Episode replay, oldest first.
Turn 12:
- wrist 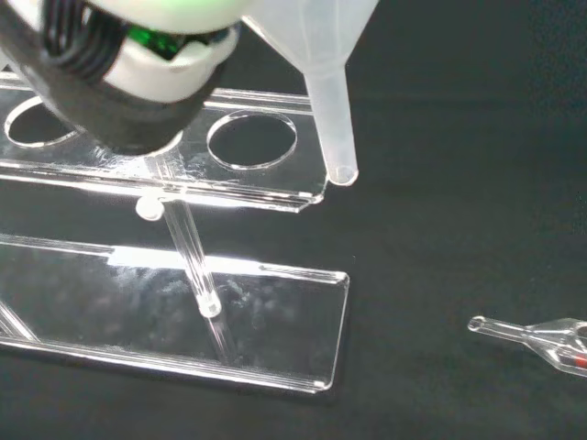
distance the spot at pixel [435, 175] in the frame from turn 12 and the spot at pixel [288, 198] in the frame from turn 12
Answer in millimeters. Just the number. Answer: 285
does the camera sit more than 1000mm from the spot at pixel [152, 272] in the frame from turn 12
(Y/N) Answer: N.
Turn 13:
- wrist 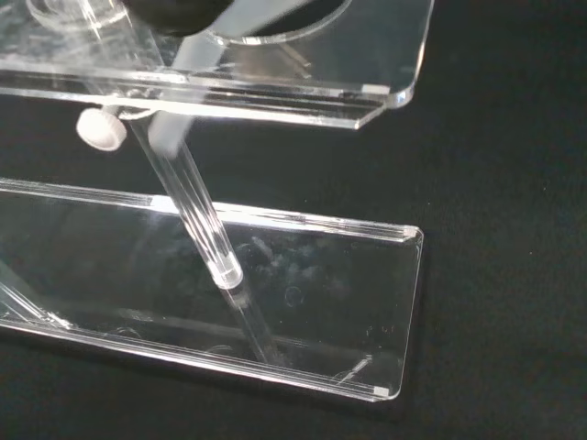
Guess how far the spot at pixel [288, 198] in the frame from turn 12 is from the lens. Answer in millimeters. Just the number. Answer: 256
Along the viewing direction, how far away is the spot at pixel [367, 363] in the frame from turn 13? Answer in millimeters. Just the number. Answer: 273
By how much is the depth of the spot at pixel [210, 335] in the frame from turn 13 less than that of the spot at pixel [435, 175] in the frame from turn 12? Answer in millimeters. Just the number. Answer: 215
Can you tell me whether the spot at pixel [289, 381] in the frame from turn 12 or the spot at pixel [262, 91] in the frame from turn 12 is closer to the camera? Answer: spot at pixel [289, 381] in the frame from turn 12
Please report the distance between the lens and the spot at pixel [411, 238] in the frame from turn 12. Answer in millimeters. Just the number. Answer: 461
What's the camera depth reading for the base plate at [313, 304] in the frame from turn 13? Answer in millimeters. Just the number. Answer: 295
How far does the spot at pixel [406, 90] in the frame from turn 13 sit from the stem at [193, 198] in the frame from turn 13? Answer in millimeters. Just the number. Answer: 142
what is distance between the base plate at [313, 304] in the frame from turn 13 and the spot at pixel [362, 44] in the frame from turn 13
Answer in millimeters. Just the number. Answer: 183
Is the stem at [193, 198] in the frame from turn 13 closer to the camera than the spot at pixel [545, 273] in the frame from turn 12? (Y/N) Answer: Y.
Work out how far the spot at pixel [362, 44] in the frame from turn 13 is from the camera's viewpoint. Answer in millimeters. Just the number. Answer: 133
